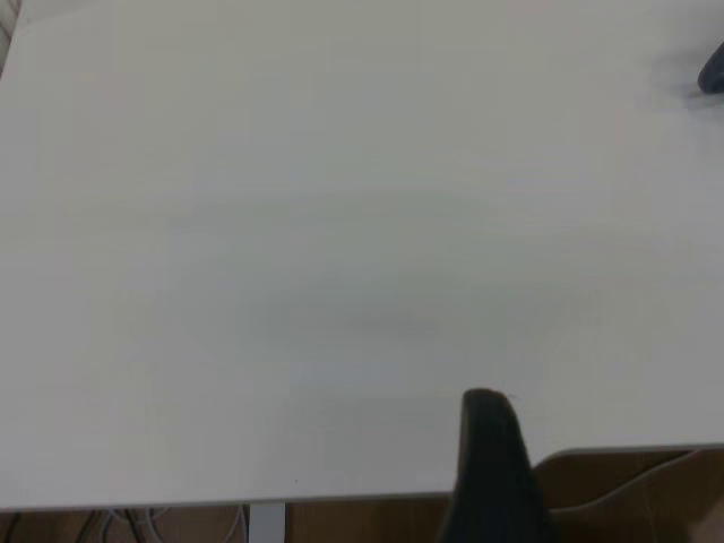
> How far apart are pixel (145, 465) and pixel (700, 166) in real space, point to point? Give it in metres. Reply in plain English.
The real-world distance between pixel (145, 465) and pixel (700, 166) is approximately 0.471 meters.
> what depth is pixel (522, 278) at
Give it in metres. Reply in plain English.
The depth of pixel (522, 278) is 0.516 meters.
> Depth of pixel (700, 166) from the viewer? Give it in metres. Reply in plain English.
Pixel (700, 166) has a depth from the camera of 0.552 meters.
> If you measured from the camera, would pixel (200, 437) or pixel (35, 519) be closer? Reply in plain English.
Between pixel (200, 437) and pixel (35, 519), the one that comes first in depth is pixel (200, 437).
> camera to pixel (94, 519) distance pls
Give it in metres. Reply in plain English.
Pixel (94, 519) lies at roughly 1.220 meters from the camera.
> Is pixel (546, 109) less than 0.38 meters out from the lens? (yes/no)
No.
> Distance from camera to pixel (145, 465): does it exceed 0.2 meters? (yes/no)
Yes.
